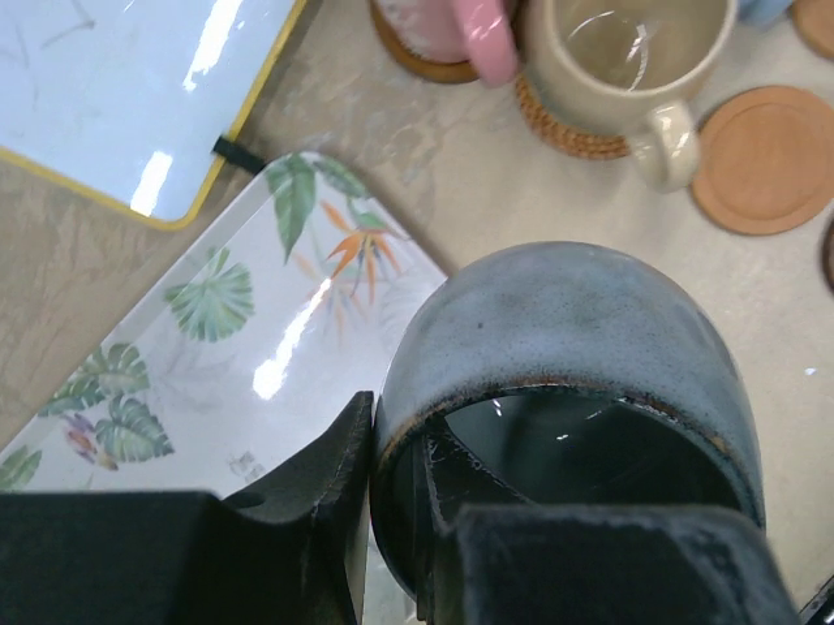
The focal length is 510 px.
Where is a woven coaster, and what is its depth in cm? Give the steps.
Location: (563, 137)
Endpoints: (516, 97), (612, 158)
Apparent size = sqrt((612 - 516)**2 + (158 - 97)**2) = 114 px
Real size ~ 7.4 cm
Distance from the camera = focal length * real size / apparent size = 510 * 7.4 / 114 = 33.1 cm
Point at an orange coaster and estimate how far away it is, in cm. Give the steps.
Location: (765, 176)
Endpoints: (762, 87), (762, 233)
Apparent size = 233 - 87 = 146 px
Real size ~ 8.9 cm
Distance from the camera = focal length * real size / apparent size = 510 * 8.9 / 146 = 31.1 cm
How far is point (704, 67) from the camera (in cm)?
23.2
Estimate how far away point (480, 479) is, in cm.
8.4
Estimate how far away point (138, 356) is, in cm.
39.2
